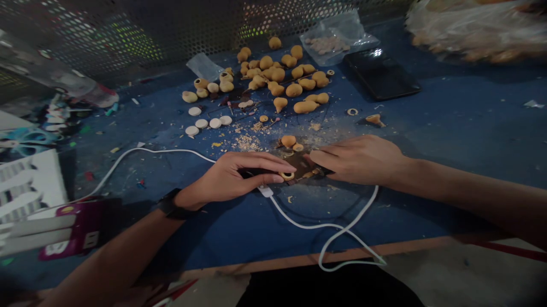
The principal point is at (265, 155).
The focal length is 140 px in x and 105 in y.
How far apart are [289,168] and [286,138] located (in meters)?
0.082

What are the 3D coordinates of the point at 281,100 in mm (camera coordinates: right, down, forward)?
(30, -138, 257)

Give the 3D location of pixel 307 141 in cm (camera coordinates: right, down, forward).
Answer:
(7.5, -3.3, 24.0)

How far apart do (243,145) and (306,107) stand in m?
0.147

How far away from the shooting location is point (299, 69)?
283mm

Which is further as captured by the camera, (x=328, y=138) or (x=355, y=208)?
(x=328, y=138)

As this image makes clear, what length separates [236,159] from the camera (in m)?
0.164

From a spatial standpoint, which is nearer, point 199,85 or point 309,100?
point 309,100

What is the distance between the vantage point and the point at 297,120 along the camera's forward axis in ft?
0.851

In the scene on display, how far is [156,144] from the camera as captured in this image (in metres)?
0.287

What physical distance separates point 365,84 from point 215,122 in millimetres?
308

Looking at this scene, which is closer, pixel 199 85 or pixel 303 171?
pixel 303 171

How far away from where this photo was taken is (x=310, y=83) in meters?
0.265

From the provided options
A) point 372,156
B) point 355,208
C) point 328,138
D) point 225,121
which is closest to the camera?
point 372,156

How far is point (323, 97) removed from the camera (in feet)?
0.817

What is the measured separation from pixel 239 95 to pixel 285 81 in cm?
10.7

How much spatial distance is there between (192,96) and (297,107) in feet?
0.756

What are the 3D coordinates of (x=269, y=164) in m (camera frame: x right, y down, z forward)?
(0.005, 0.015, 0.168)

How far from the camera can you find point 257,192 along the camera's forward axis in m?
0.221

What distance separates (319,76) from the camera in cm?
26.9

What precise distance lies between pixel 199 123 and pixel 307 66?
27.4 cm

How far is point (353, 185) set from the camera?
20.5 cm

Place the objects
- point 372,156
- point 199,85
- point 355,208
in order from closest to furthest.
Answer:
point 372,156, point 355,208, point 199,85
